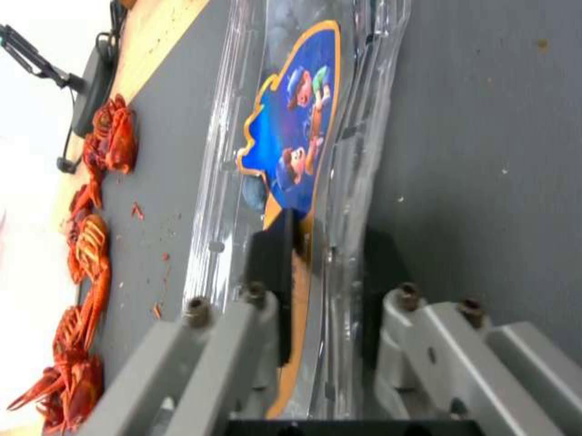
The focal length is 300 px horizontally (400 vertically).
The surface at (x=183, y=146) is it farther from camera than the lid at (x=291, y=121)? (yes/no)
yes
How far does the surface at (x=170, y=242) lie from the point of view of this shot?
about 0.244 meters
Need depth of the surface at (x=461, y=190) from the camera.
about 0.105 meters
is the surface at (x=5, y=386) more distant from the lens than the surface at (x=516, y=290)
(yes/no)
yes
